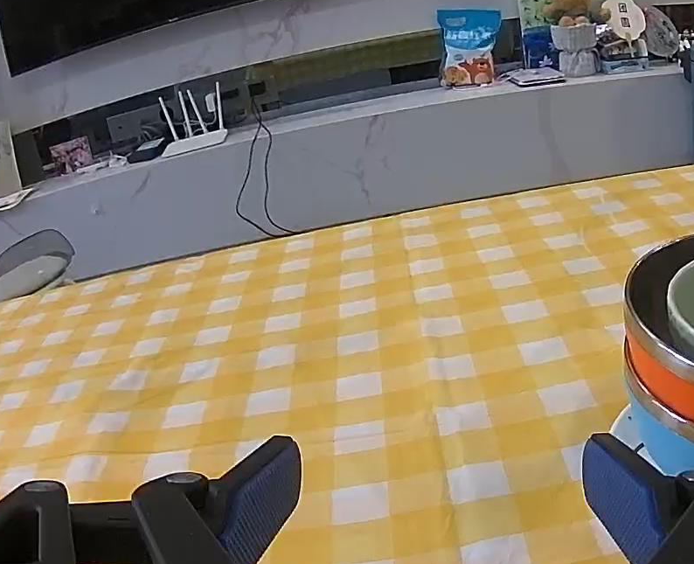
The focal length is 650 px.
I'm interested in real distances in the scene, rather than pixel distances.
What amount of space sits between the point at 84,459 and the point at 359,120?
4.962ft

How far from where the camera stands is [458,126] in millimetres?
1802

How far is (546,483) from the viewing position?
1.039 ft

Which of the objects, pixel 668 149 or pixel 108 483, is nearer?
pixel 108 483

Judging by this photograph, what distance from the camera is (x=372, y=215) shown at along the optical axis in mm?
1926

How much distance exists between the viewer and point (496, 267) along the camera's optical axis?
55.2 cm

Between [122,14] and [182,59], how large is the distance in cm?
25.4

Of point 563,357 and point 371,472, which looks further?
point 563,357

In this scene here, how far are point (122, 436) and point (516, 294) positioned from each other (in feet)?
1.050

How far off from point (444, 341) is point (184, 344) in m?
0.225

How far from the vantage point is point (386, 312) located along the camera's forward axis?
524 millimetres

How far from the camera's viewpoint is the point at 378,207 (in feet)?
6.256

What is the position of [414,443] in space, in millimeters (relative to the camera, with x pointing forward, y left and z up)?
(372, -38, -94)

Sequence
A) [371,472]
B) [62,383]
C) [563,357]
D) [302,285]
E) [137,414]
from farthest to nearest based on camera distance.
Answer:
[302,285], [62,383], [137,414], [563,357], [371,472]

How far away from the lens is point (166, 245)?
195.7 cm

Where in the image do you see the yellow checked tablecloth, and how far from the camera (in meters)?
[264,338], 0.527 meters

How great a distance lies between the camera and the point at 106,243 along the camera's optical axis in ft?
6.410

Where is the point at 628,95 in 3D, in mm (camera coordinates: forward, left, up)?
(1737, -815, 556)
